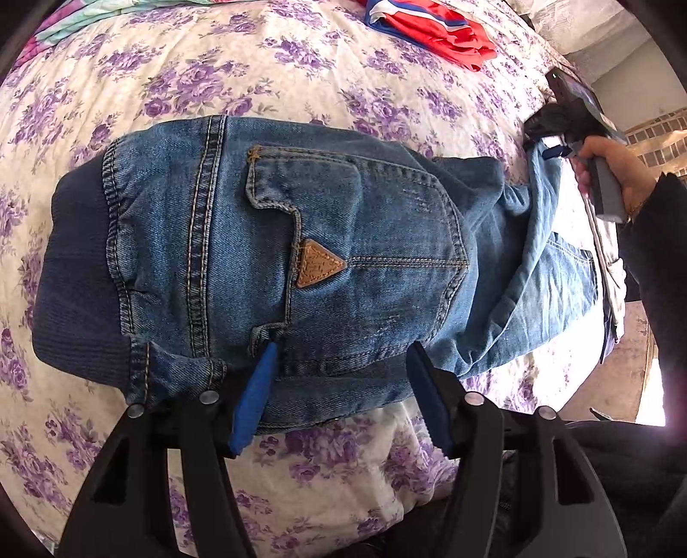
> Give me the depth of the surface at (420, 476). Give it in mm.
Roughly 150 millimetres
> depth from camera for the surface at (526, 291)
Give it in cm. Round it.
Roughly 23 centimetres
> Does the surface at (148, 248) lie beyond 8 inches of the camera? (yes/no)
No
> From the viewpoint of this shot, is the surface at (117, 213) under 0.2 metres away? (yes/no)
Yes
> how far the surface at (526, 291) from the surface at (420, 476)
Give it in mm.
Roughly 204 millimetres
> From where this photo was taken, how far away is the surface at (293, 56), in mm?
Roughly 152 millimetres
